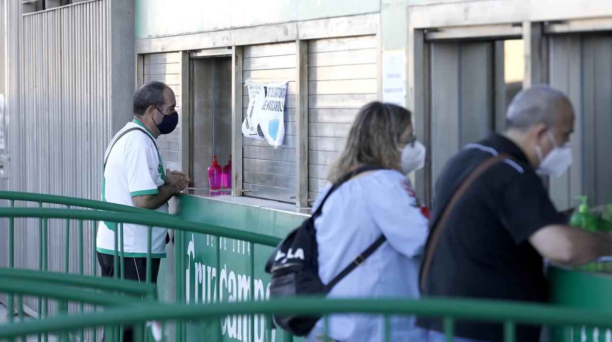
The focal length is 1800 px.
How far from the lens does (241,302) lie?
15.5 feet

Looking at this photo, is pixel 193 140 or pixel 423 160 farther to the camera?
pixel 193 140

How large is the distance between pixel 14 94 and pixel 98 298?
13.8 meters

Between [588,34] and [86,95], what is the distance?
8890 mm

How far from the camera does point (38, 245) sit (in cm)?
1866

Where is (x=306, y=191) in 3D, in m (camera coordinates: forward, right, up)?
(11.49, 0.00, -0.13)

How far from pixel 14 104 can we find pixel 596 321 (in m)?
16.3

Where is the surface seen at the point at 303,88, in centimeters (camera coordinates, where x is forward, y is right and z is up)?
(1132, -1, 52)

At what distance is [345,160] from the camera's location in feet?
24.5

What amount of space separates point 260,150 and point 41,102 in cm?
625

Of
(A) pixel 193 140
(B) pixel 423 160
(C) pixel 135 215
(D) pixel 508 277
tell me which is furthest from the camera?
(A) pixel 193 140

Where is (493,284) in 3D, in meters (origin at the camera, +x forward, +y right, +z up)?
(6.32, 0.66, -0.40)

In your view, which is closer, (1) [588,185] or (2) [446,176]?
(2) [446,176]

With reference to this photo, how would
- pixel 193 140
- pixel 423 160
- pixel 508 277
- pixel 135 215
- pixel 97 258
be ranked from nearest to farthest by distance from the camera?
pixel 508 277
pixel 423 160
pixel 135 215
pixel 97 258
pixel 193 140

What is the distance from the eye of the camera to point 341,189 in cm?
727

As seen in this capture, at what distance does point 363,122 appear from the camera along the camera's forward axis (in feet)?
24.5

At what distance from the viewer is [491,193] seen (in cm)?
619

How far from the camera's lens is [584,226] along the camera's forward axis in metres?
7.70

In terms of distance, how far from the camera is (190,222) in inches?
386

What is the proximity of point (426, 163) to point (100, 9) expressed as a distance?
21.6 ft

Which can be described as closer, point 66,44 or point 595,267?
point 595,267

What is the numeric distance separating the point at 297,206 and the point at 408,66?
7.22ft

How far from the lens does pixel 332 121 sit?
35.9 ft
